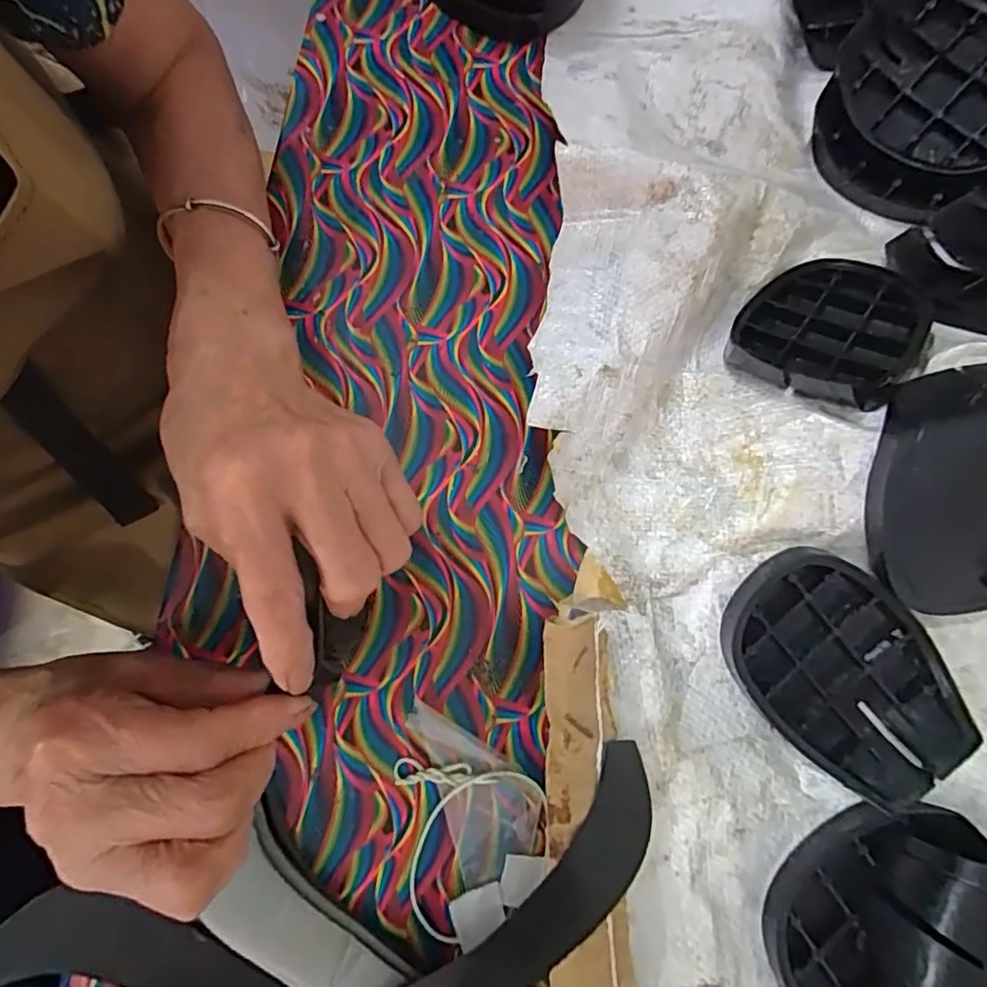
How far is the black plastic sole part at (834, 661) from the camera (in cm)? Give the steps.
Edge pixels: (749, 575), (949, 776)
Actual size ≈ 14.6 cm
Apparent size = √((949 − 749)² + (776 − 575)²) = 284 px
Focal length ≈ 560 px
Depth = focal length × actual size ÷ apparent size = 560 × 14.6 ÷ 284 = 28.8 cm
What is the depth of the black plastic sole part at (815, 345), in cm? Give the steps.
Edge pixels: (747, 300), (921, 362)
Actual size ≈ 10.6 cm
Apparent size = √((921 − 747)² + (362 − 300)²) = 185 px
Depth = focal length × actual size ÷ apparent size = 560 × 10.6 ÷ 185 = 32.1 cm
